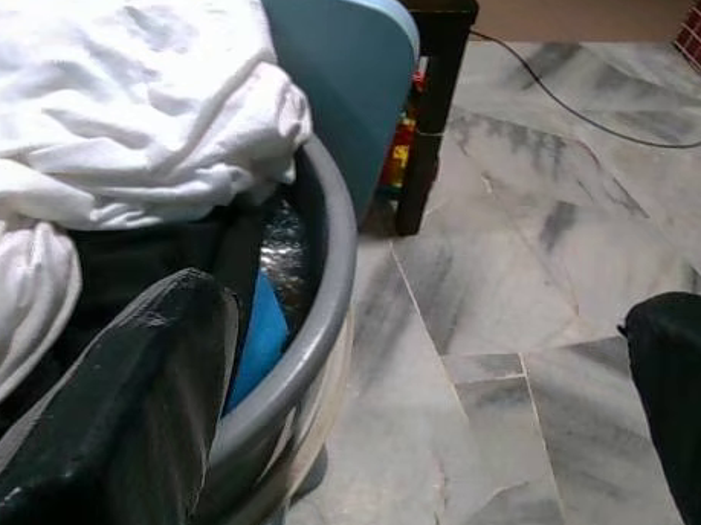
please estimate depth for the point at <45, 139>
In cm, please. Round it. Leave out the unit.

30

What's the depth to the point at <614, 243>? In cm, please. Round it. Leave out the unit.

119

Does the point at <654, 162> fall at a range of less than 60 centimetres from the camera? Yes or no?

No

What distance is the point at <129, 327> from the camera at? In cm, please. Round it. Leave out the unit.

8

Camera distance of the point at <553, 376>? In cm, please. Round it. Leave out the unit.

98

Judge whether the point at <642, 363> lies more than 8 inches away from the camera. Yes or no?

No

